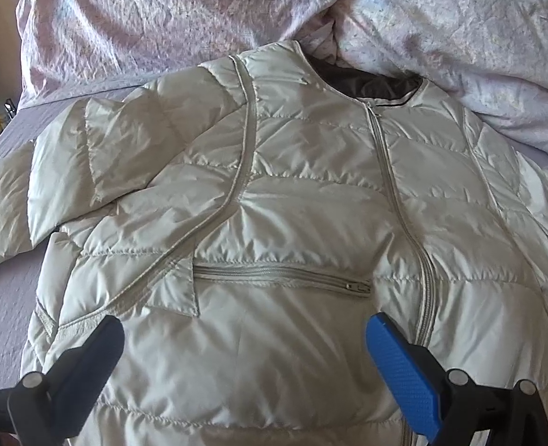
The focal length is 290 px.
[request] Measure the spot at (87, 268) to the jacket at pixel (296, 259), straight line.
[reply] 0.146 m
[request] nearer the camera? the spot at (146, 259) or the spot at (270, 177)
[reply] the spot at (146, 259)
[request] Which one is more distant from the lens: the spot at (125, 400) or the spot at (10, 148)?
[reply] the spot at (10, 148)
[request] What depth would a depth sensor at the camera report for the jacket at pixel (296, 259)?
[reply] 0.177 m
